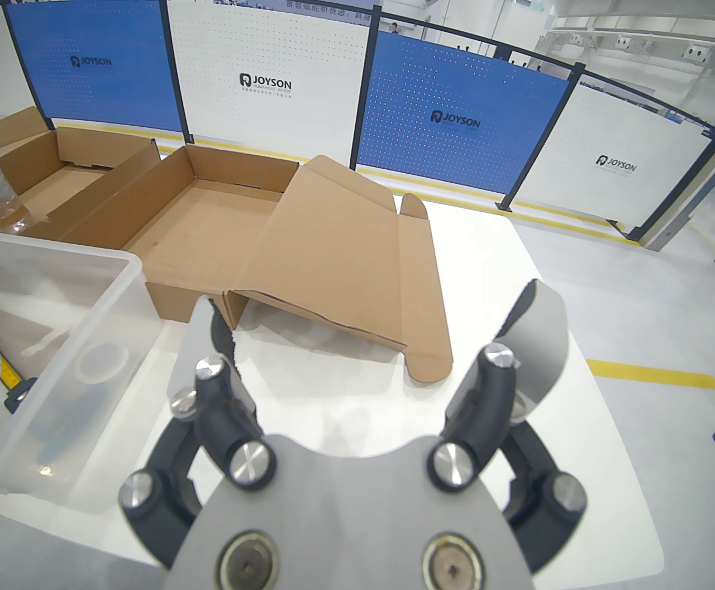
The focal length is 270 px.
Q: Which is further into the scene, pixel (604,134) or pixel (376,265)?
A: pixel (604,134)
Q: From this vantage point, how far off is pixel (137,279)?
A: 24 centimeters
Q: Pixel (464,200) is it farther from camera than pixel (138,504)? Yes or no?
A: yes
